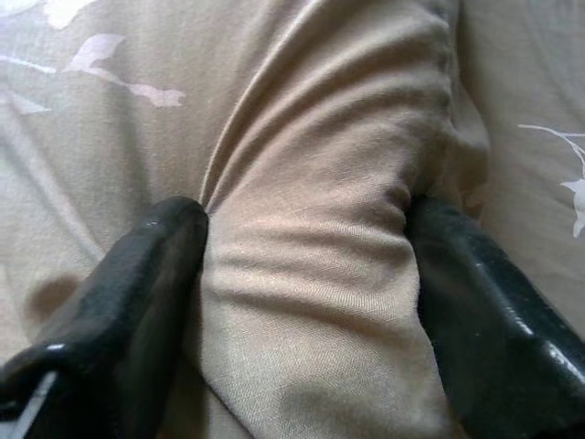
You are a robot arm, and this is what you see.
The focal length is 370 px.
closer: the point at (557, 223) or the point at (360, 299) - The point at (360, 299)
the point at (557, 223) → the point at (360, 299) length - 15 cm
the point at (4, 94) camera range - 10 cm
camera-to-point at (179, 313) distance - 8 cm
